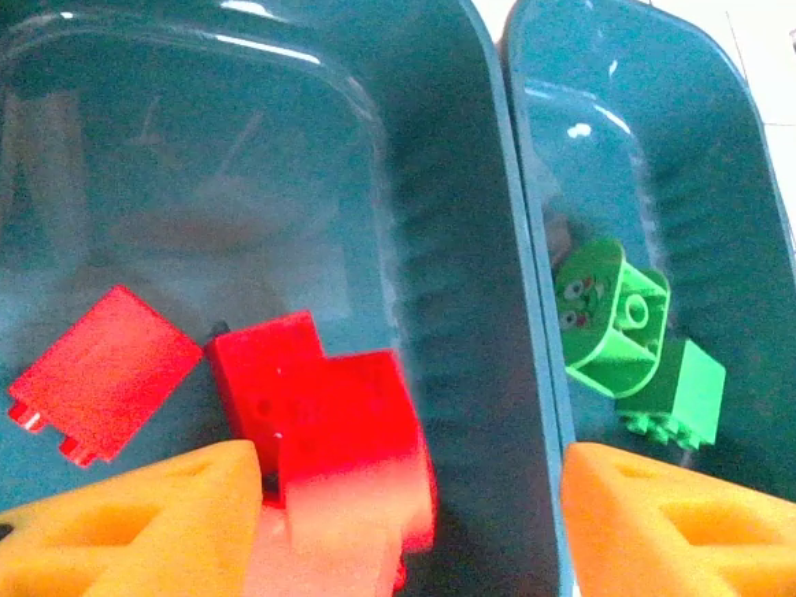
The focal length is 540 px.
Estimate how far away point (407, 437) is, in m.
0.13
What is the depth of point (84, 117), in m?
0.17
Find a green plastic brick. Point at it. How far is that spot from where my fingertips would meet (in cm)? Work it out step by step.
Where the fingertips would meet: pixel (409, 468), depth ~ 9.4 cm
Green plastic brick: pixel (676, 408), depth ~ 23.9 cm
Ahead = object depth - fingertip depth = 23.9 - 9.4 = 14.5 cm
Right of the fingertips ~ 12.0 cm
Down from the fingertips ~ 2.7 cm
Straight-line distance = sqrt(ahead**2 + right**2 + down**2) = sqrt(14.5**2 + 12.0**2 + 2.7**2) = 19.0 cm
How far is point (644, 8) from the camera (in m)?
0.23
